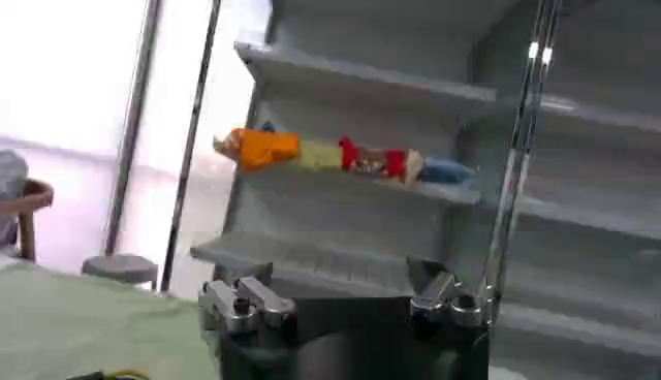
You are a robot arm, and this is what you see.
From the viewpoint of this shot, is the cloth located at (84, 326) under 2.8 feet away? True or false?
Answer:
True.
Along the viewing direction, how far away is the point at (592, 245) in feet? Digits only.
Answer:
4.7
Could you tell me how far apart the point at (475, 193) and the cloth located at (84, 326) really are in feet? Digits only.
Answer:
3.6
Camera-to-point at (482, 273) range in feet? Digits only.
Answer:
3.4
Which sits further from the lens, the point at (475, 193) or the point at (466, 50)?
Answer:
point at (466, 50)
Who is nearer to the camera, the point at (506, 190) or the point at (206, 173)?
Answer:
point at (506, 190)
